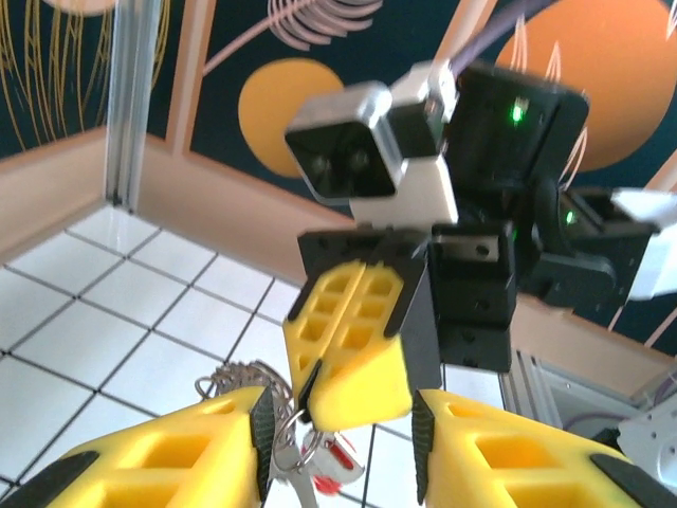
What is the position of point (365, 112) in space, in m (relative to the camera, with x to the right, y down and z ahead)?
(0.011, -0.053, 0.155)

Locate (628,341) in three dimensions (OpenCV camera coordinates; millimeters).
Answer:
(507, 147, 717)

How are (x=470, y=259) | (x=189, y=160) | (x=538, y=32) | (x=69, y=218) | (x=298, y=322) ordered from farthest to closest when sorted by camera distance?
(x=189, y=160), (x=69, y=218), (x=538, y=32), (x=470, y=259), (x=298, y=322)

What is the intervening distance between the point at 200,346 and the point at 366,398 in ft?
1.385

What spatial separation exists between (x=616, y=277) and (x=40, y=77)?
0.622 metres

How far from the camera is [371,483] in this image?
1.499ft

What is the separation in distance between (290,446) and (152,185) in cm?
69.7

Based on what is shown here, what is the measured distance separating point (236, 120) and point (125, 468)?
65.6 centimetres

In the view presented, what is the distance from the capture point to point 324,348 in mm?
152

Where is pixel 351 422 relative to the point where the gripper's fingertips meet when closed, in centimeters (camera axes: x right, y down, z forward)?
(0.4, 2.4, 5.2)

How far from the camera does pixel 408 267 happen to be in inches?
6.59

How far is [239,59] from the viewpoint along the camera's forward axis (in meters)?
0.611

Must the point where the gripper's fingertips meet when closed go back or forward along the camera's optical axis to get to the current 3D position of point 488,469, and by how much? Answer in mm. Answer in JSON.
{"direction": "back", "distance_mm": 33}

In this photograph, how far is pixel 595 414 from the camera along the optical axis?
2.304ft

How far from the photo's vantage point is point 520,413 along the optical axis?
634 millimetres

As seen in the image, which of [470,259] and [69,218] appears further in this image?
[69,218]

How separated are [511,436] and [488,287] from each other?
0.384ft

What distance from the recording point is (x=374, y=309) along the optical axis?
0.161 metres

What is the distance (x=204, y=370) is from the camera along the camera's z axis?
496 mm

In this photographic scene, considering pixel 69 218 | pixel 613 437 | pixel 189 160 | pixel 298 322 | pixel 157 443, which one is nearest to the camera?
pixel 157 443

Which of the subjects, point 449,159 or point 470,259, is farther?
point 449,159

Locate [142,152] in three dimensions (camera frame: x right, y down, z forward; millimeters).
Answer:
(-330, -176, 707)

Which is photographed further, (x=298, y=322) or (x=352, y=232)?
(x=352, y=232)

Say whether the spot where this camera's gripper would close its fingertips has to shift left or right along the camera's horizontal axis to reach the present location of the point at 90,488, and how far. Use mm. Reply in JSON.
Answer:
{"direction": "left", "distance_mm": 35}

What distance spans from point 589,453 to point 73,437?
1.481ft

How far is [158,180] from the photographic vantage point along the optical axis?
0.730 meters

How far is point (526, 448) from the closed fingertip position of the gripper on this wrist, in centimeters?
3.9
